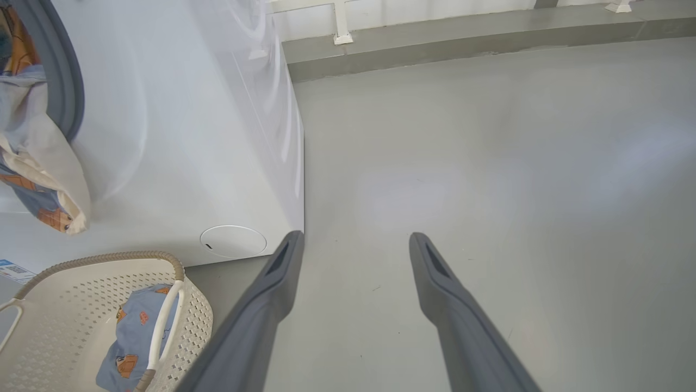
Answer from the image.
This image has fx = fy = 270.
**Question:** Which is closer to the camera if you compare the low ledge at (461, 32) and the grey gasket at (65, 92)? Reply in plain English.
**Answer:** Should be the grey gasket.

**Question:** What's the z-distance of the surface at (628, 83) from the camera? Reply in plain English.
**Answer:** It's about 74.9 cm away.

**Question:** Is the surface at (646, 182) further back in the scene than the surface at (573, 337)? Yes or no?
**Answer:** Yes.

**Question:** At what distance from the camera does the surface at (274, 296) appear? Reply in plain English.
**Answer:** I'd estimate 6.7 cm.

